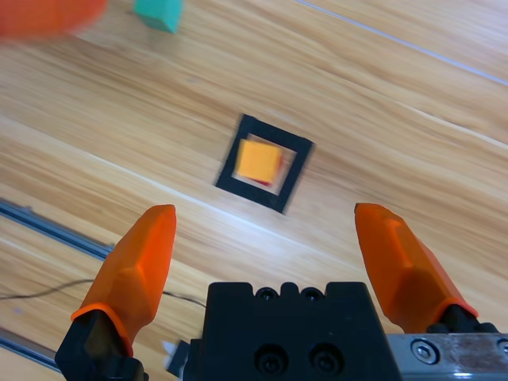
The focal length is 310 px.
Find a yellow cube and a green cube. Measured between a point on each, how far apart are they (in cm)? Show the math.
Yellow cube: pixel (258, 160), depth ≈ 33.0 cm
Green cube: pixel (159, 15), depth ≈ 35.9 cm
Gap in the image plane ≈ 20.7 cm
Depth gap = 35.9 − 33.0 = 2.9 cm
Distance = √(gap in the image plane² + depth gap²) = √(20.7² + 2.9²) = 20.9 cm
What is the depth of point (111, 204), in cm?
43.3
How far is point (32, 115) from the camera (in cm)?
42.7
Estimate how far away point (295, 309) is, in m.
0.08
